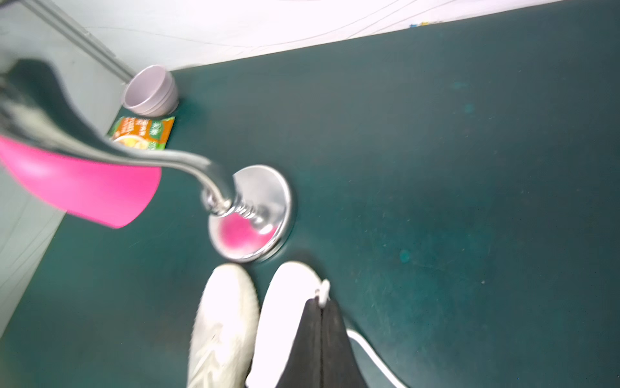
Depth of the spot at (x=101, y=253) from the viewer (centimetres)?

42.7

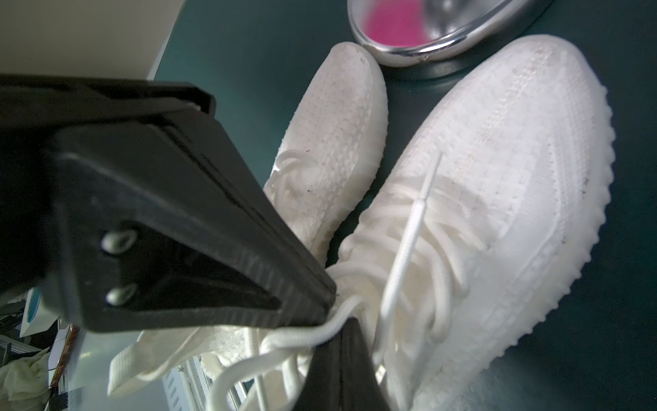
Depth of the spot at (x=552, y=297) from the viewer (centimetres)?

10.1

